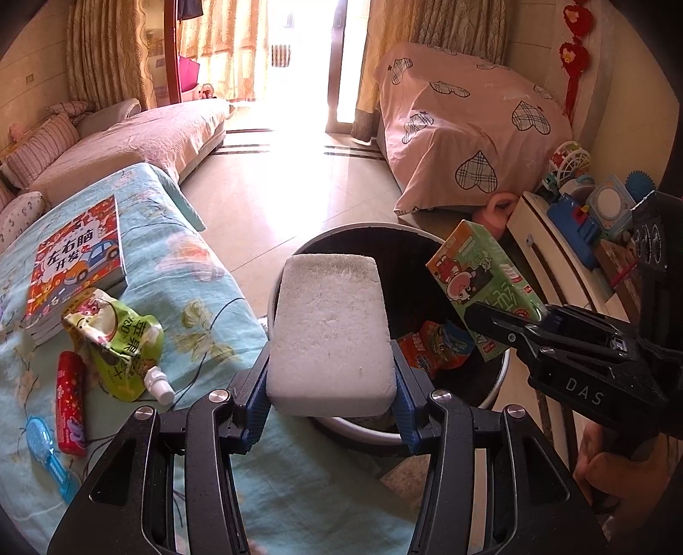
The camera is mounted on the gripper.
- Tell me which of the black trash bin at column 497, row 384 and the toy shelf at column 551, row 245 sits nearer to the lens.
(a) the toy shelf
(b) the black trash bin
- (b)
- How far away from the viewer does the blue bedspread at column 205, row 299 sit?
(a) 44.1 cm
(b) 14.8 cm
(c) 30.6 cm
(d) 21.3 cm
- (d)
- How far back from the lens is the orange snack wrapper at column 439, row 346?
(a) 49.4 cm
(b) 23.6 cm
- (b)
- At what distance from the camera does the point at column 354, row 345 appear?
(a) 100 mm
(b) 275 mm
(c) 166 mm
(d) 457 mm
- (a)
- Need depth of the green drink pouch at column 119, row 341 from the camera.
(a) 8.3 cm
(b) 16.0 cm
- (b)
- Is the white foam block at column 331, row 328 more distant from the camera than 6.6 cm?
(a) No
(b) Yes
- (b)
